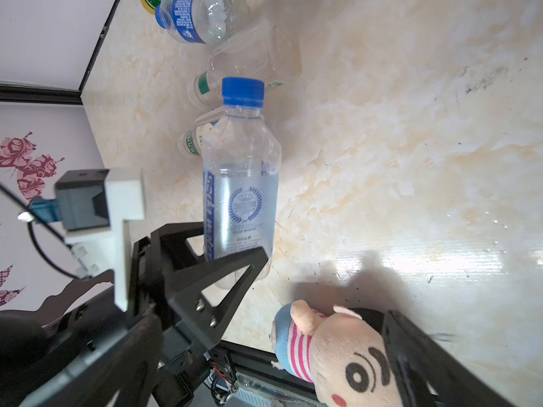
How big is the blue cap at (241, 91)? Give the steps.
Real size ≈ 2.9 cm
Edge pixels: (222, 90), (263, 93)
Size in the image = sqrt((263 - 222)^2 + (93 - 90)^2) = 41 px
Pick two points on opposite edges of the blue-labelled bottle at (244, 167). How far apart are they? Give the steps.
Real size ≈ 5.7 cm
Edge pixels: (203, 169), (279, 167)
Size in the image = sqrt((279 - 203)^2 + (169 - 167)^2) = 76 px
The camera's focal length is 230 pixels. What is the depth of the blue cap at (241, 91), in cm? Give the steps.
Depth = focal length * real size / size in the image = 230 * 2.9 / 41 = 16.3 cm
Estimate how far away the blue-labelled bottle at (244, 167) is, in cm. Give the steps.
Depth = focal length * real size / size in the image = 230 * 5.7 / 76 = 17.2 cm
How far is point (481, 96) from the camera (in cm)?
18.6
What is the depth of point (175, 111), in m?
0.432
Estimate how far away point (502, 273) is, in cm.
20.2
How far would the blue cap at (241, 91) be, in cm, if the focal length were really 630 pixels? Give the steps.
Depth = focal length * real size / size in the image = 630 * 2.9 / 41 = 44.6 cm
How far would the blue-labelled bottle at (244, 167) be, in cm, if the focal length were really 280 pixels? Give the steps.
Depth = focal length * real size / size in the image = 280 * 5.7 / 76 = 21.0 cm
